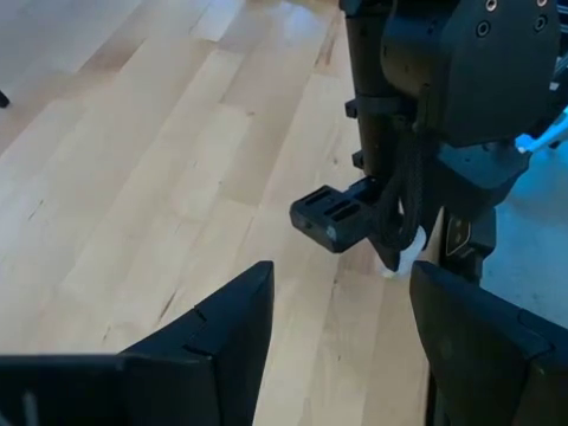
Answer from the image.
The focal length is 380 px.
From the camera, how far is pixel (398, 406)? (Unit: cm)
30
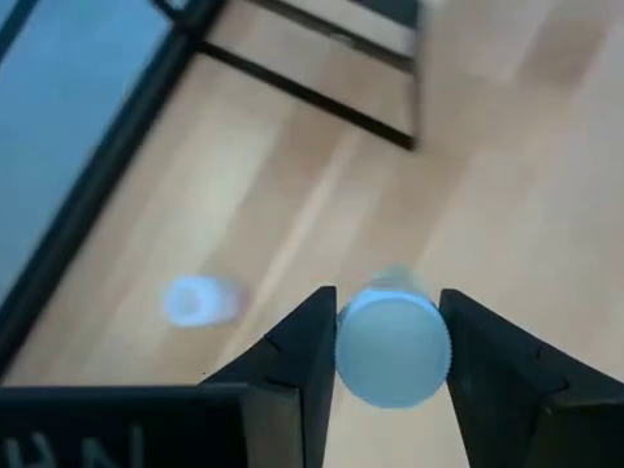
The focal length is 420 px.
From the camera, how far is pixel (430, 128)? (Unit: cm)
31
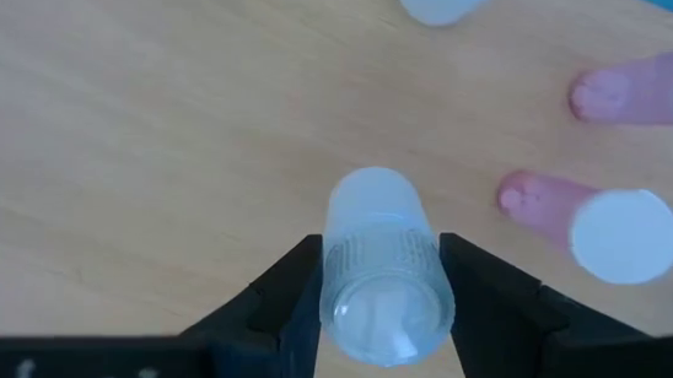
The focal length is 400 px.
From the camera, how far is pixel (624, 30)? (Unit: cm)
16
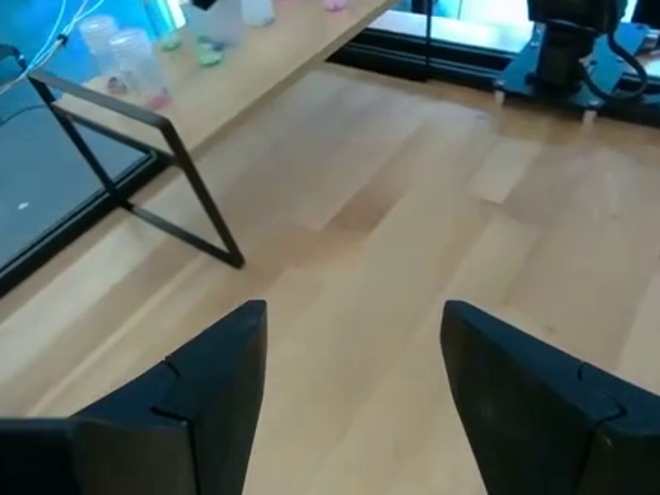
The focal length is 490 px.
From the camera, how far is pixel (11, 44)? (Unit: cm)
315
